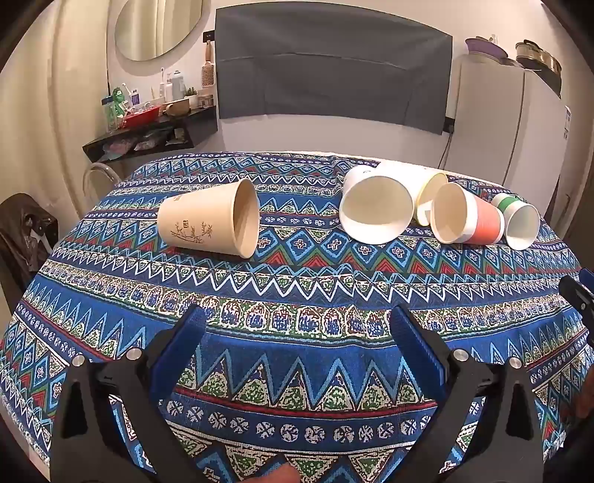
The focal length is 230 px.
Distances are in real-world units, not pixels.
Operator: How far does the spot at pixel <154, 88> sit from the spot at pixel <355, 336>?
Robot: 1298 mm
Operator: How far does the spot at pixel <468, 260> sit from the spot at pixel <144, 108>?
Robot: 1294 mm
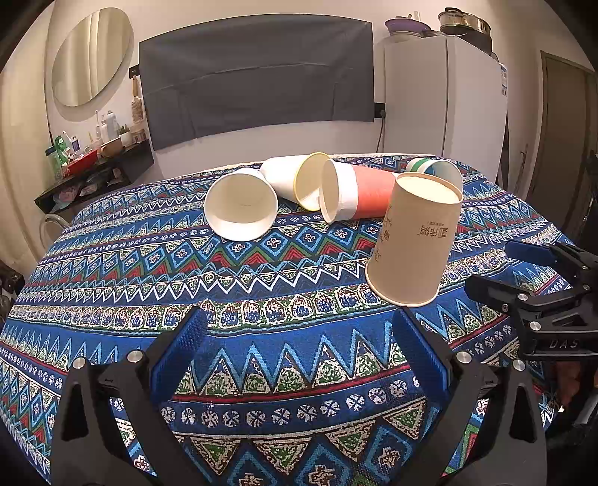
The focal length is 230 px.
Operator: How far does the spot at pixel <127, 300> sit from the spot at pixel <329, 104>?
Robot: 1160 mm
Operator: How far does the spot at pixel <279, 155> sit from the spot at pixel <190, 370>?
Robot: 1111 mm
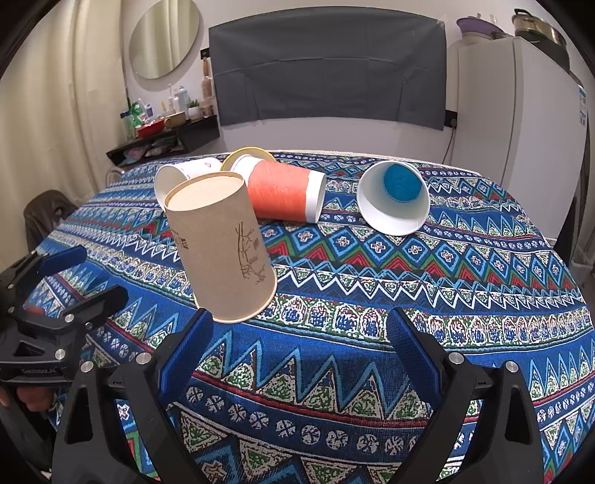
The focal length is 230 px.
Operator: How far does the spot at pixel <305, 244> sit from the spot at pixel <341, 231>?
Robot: 42 mm
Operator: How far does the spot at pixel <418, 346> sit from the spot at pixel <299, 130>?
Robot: 1133 mm
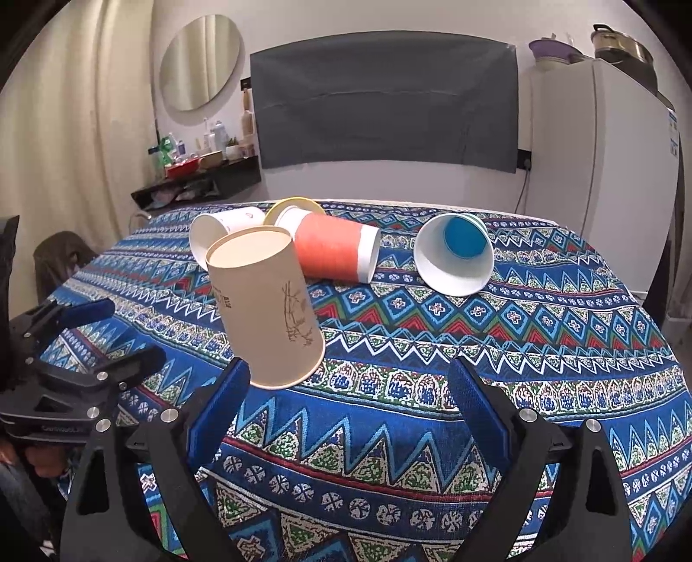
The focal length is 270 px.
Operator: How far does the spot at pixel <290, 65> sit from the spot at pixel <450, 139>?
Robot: 762 mm
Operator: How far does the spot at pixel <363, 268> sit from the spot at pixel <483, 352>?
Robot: 122 mm
